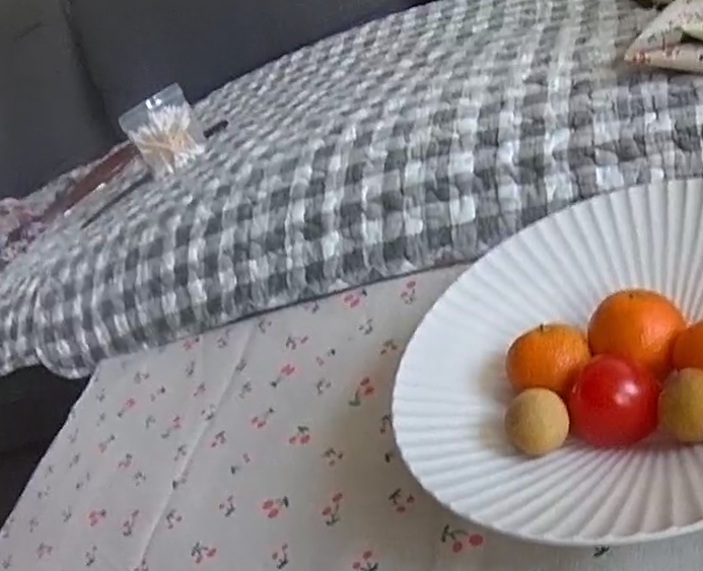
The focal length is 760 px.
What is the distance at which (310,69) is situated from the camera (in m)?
0.865

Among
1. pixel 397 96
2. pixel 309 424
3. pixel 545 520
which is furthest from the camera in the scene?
pixel 397 96

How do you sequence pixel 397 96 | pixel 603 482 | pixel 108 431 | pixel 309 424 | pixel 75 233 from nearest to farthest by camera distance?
pixel 603 482, pixel 309 424, pixel 108 431, pixel 397 96, pixel 75 233

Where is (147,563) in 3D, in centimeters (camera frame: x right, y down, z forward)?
(-11.7, 14.7, 39.0)

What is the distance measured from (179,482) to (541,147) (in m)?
0.294

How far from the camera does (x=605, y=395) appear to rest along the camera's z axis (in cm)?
27.2

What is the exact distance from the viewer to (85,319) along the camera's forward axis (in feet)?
2.108

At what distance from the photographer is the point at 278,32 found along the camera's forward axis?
1.002 m

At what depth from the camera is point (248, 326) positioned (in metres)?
0.539

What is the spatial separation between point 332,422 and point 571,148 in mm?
210

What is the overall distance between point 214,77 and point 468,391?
86.4cm

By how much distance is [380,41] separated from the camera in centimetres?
82.8

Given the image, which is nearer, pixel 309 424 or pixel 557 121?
pixel 309 424

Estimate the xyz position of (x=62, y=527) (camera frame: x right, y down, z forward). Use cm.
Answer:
(-20.0, 15.2, 46.5)

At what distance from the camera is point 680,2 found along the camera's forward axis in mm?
482

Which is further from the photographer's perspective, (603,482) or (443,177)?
(443,177)

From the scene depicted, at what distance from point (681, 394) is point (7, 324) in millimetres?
684

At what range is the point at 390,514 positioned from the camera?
0.325 m

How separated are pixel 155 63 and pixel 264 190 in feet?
2.189

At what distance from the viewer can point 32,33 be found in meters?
1.232

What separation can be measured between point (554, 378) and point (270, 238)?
0.940 feet

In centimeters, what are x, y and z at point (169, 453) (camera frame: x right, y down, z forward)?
(-11.7, 10.2, 46.5)

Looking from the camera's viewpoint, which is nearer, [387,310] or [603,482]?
[603,482]
